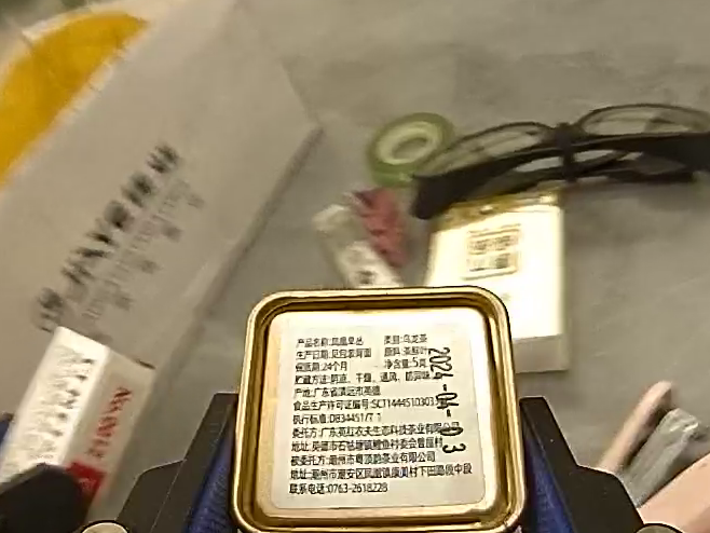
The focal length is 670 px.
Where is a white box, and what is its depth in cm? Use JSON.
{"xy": [85, 398], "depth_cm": 13.8}
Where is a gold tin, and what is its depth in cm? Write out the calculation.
Pixel: (379, 466)
Edges: (235, 437), (519, 437)
Apparent size = 519 - 235 = 284 px
Physical size ≈ 4.5 cm
Depth = focal length · physical size / apparent size = 670 · 4.5 / 284 = 10.6 cm
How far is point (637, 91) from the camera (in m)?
0.322
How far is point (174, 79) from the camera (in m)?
0.294
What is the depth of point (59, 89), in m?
0.464
